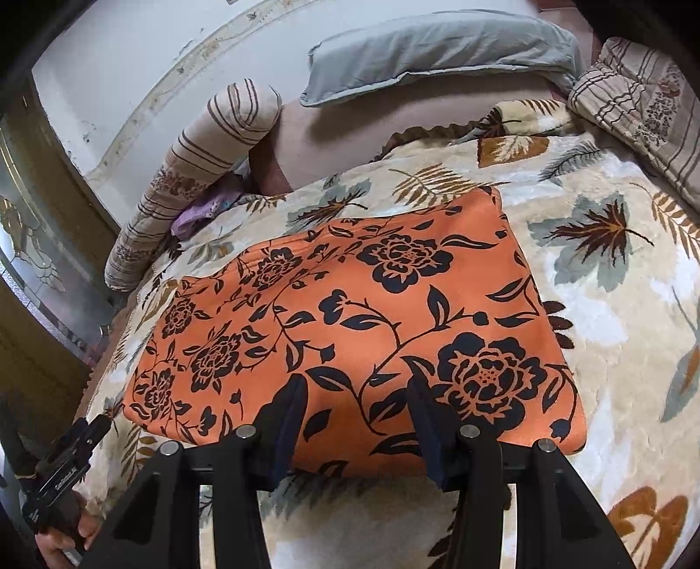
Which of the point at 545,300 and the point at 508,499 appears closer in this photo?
the point at 508,499

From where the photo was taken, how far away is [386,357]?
174mm

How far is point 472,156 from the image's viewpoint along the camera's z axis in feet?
1.187

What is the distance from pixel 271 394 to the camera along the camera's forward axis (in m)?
0.184

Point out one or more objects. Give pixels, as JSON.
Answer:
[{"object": "striped quilt", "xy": [643, 101]}]

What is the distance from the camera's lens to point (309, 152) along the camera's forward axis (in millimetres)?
494

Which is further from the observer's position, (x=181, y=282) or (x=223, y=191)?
(x=223, y=191)

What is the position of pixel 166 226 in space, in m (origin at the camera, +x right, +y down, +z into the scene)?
(-0.475, -0.206, 0.535)

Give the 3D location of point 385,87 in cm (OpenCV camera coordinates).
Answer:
(5.4, -39.2, 35.7)

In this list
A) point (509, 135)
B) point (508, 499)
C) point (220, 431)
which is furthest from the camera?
point (509, 135)

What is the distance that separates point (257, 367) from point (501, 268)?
21.1 centimetres

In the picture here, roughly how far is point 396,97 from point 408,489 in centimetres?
58.0

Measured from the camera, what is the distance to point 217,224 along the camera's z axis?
1.832 feet

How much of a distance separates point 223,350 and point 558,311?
0.308 metres

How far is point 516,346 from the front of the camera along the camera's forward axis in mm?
143

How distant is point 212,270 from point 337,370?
382mm

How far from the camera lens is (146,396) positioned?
256mm

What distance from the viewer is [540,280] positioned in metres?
0.191
